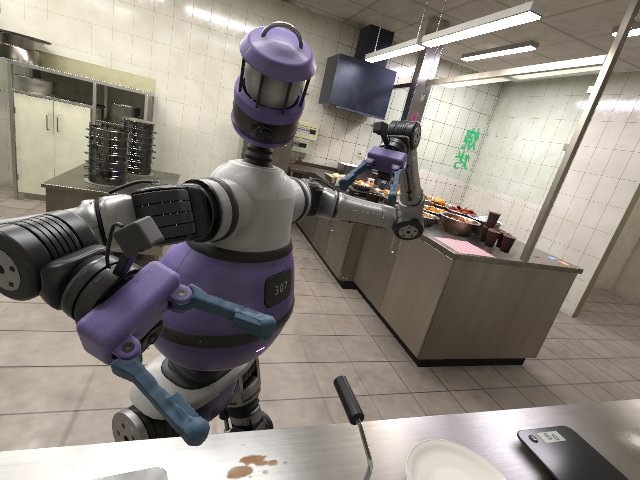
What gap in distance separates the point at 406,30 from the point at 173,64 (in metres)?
2.857

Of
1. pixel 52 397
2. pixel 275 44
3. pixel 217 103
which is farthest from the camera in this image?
pixel 217 103

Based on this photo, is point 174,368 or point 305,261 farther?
point 305,261

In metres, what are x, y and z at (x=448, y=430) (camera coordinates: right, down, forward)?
(0.267, 0.395, 0.708)

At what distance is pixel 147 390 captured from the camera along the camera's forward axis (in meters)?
0.265

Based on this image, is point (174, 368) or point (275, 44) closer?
point (275, 44)

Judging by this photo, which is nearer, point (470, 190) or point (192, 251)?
point (192, 251)

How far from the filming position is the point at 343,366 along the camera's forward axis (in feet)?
7.432

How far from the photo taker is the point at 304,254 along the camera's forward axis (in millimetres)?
4096

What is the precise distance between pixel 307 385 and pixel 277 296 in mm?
1400

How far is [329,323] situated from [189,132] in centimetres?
316.8

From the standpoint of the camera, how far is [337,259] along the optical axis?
3407 mm

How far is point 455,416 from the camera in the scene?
751mm

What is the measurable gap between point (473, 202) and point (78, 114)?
5.627 metres

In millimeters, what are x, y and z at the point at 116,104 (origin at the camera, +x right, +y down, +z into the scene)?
(-2220, -1478, 3721)

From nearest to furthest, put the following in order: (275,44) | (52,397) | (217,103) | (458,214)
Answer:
1. (275,44)
2. (52,397)
3. (458,214)
4. (217,103)

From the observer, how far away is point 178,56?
4.069 m

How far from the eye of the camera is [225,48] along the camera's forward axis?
417.9cm

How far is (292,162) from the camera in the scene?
4828 mm

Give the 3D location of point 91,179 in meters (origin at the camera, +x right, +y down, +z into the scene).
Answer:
(-1.842, -0.488, 2.750)

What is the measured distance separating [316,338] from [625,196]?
377.2 cm

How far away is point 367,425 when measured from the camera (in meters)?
0.672

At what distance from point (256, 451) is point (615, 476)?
2.296 feet
